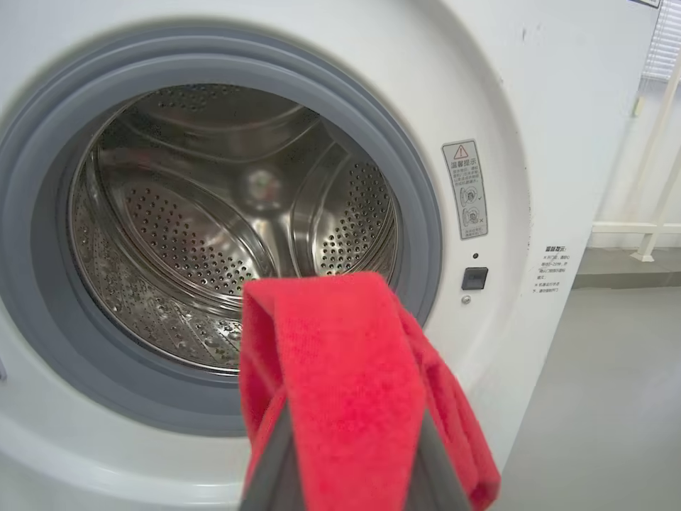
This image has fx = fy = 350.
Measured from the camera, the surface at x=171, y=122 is 551 millimeters away.
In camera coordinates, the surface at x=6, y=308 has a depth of 260 millimeters.
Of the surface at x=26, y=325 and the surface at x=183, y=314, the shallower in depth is the surface at x=26, y=325.
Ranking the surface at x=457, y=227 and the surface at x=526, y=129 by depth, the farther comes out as the surface at x=457, y=227.
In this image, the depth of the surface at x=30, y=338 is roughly 271 millimeters.
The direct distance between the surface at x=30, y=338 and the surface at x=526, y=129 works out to 407 millimeters.
